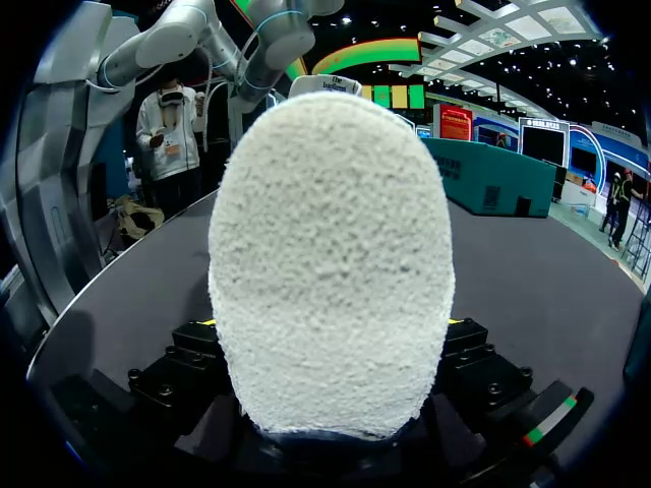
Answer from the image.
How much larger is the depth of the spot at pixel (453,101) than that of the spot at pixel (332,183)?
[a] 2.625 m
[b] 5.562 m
b
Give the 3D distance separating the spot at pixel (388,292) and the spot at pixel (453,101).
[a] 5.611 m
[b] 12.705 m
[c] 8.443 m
c
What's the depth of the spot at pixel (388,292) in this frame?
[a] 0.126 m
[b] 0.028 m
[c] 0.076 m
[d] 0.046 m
d
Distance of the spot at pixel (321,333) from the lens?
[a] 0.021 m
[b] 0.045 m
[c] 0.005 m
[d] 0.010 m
b
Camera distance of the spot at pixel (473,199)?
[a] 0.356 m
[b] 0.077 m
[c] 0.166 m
a
